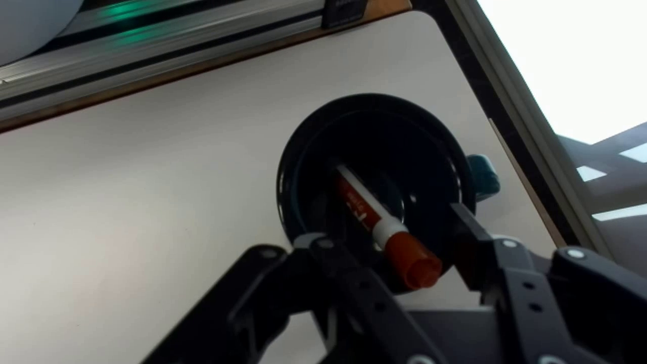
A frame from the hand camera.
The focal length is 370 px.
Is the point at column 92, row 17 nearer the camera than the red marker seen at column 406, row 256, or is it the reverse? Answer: the red marker seen at column 406, row 256
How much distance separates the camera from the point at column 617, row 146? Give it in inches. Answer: about 36.9 inches
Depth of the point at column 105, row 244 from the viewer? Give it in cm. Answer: about 25.0 centimeters
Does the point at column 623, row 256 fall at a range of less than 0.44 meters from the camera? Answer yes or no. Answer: no
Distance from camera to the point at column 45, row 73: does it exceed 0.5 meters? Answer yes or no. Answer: no
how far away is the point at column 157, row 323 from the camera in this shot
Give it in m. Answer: about 0.242 meters
